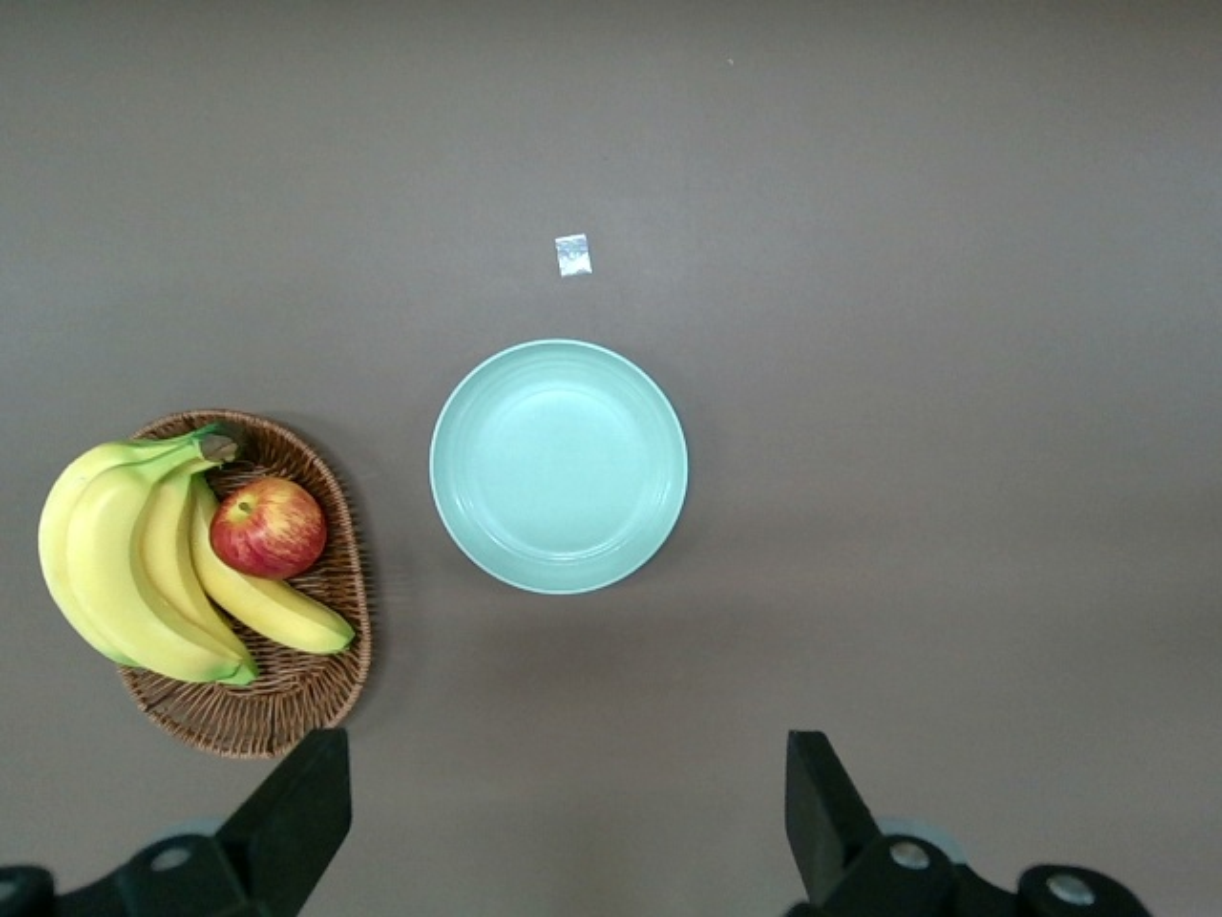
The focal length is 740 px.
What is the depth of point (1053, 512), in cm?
60.3
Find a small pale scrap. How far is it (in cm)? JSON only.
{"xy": [573, 256], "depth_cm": 57.4}
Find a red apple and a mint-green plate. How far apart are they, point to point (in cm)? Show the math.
Red apple: at (268, 528), depth ≈ 52.8 cm
Mint-green plate: at (560, 465), depth ≈ 59.0 cm
Gap across the image ≈ 21.0 cm
Depth gap = 59.0 − 52.8 = 6.2 cm
Distance = √(gap across the image² + depth gap²) = √(21.0² + 6.2²) = 21.9 cm
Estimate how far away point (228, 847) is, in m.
0.112
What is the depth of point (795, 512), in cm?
60.1
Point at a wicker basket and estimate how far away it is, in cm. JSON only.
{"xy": [287, 717], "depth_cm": 60.4}
